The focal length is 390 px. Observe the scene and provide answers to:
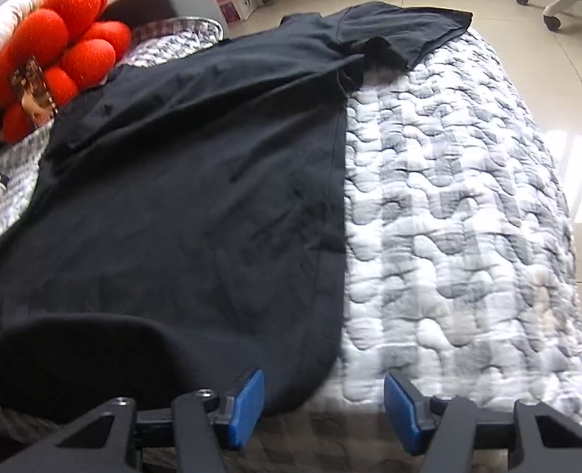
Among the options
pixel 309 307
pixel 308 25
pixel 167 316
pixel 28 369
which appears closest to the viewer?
pixel 309 307

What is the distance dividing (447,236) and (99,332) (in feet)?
0.694

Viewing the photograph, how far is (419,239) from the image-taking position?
195mm

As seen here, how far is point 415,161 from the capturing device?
232mm

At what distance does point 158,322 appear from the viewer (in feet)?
0.695

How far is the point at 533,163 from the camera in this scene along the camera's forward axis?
225mm

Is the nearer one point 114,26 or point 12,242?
point 12,242

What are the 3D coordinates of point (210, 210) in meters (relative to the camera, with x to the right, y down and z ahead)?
(-0.054, -0.018, 0.258)

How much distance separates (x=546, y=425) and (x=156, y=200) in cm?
28.6

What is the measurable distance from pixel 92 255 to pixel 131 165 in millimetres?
102

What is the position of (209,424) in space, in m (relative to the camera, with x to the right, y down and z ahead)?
(-0.019, 0.042, 0.078)

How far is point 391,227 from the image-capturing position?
0.677 feet

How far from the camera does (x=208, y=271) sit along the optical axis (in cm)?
22.5

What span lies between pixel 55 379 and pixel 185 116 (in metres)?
0.248

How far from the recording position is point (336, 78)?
0.959 ft

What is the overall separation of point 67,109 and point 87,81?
0.177 meters

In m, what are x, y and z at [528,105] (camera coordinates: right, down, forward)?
(0.594, -0.356, 0.819)

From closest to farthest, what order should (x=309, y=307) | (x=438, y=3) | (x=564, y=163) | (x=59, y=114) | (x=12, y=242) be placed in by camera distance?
(x=309, y=307)
(x=12, y=242)
(x=59, y=114)
(x=564, y=163)
(x=438, y=3)

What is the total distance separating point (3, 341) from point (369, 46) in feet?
1.370

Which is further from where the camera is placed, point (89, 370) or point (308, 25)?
point (308, 25)

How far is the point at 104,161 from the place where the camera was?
1.174 feet

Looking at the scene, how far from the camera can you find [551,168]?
0.796 ft

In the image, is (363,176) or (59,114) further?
(59,114)
